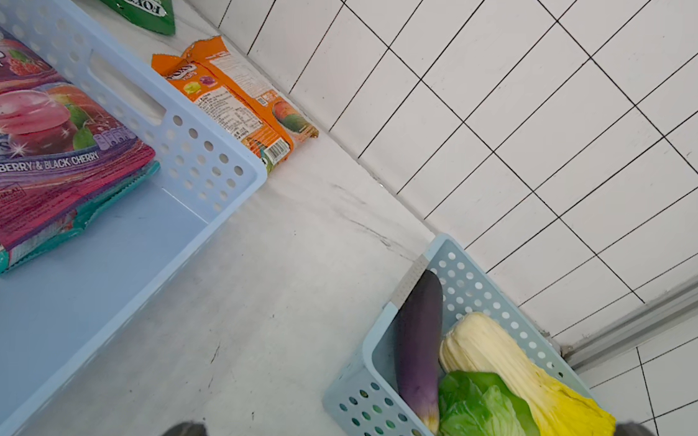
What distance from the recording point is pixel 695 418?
435 millimetres

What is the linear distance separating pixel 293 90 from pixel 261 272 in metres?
0.322

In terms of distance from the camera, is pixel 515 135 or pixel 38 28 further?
pixel 515 135

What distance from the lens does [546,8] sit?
0.446 m

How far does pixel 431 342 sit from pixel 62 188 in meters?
0.308

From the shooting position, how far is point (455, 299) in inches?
19.03

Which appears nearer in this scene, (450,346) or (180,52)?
(450,346)

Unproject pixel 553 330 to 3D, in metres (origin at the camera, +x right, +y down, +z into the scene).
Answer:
(0.334, 0.171, 0.639)

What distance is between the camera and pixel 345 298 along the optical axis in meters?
0.443

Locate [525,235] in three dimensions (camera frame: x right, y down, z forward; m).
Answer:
(0.263, 0.024, 0.585)

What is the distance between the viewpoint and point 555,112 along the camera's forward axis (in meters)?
0.493

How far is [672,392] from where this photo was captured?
0.477m

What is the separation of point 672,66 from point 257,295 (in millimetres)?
495

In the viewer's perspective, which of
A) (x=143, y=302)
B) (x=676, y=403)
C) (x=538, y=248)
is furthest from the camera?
(x=538, y=248)

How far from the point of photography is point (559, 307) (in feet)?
2.020

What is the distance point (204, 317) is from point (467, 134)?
0.387m

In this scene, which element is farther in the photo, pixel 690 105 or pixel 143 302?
pixel 690 105

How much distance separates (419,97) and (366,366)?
14.59 inches

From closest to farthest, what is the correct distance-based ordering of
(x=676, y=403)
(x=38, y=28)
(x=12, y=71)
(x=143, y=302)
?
(x=143, y=302) < (x=12, y=71) < (x=38, y=28) < (x=676, y=403)

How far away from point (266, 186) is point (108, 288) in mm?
187

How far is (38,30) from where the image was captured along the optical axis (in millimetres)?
360

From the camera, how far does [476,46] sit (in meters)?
0.500

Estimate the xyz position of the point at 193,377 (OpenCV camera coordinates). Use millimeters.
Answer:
(-108, 107, 324)
